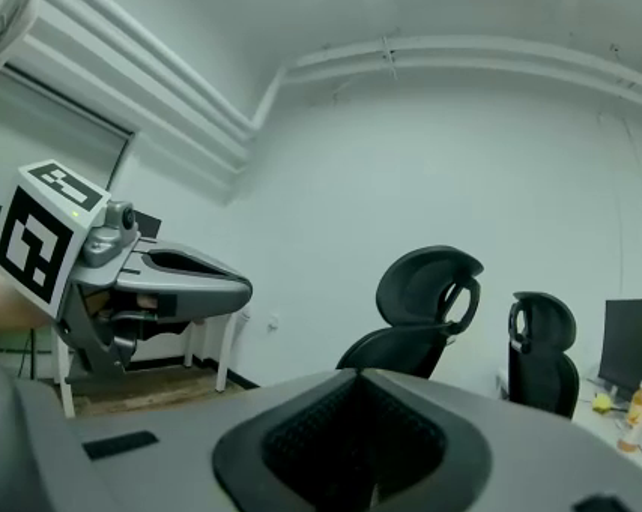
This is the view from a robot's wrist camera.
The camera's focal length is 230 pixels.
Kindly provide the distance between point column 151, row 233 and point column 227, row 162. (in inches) 38.0 in
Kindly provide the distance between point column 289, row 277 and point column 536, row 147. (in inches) 81.3 in
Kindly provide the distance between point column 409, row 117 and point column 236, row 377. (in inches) 101.2 in
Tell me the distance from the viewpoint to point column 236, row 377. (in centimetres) 176.2 cm
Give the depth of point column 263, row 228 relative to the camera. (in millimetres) 1928 mm
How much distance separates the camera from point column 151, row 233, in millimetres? 1479 mm
